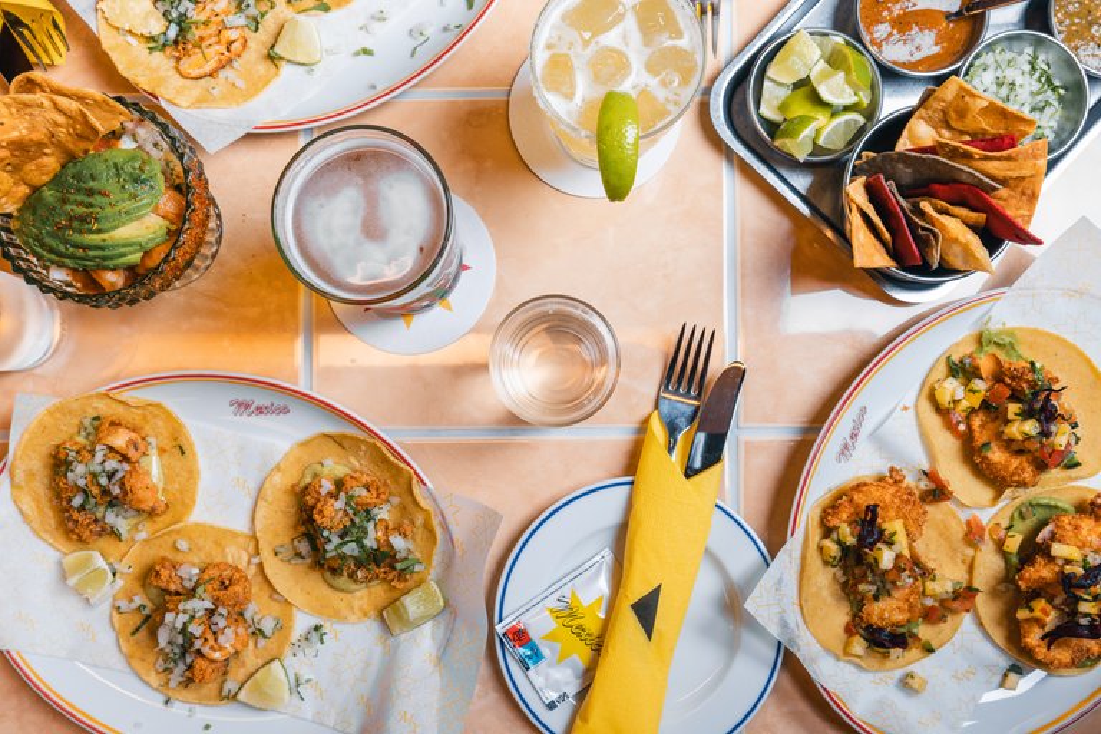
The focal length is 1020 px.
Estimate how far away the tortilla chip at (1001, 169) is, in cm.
53.3
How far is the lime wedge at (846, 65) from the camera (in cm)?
55.0
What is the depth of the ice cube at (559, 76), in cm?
53.1
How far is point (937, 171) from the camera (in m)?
0.533
